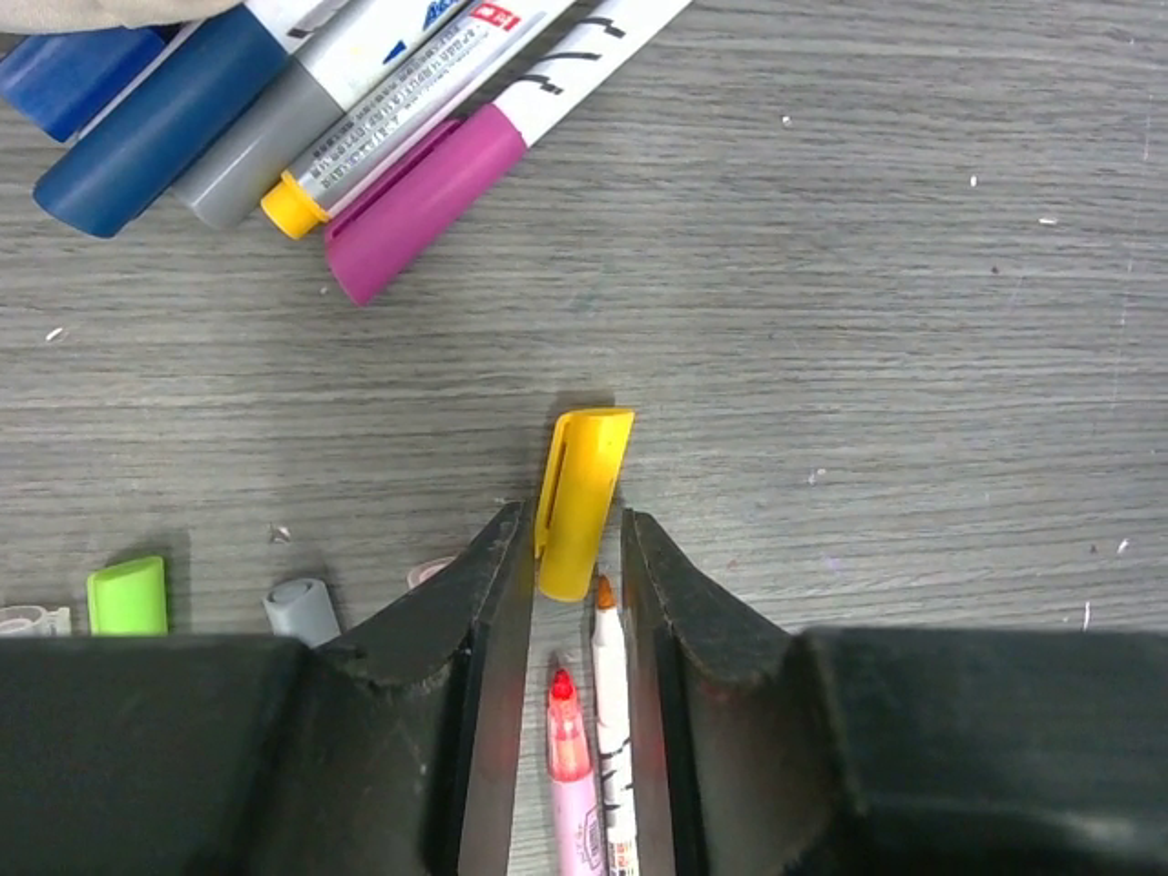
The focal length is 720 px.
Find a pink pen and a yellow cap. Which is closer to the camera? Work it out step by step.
Pink pen: at (570, 765), depth ~ 16.5 cm
Yellow cap: at (590, 438), depth ~ 14.2 cm
Compare the depths: 14.2 < 16.5
Closer: yellow cap
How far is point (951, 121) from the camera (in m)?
0.148
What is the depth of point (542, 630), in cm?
16.3
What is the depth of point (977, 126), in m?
0.149
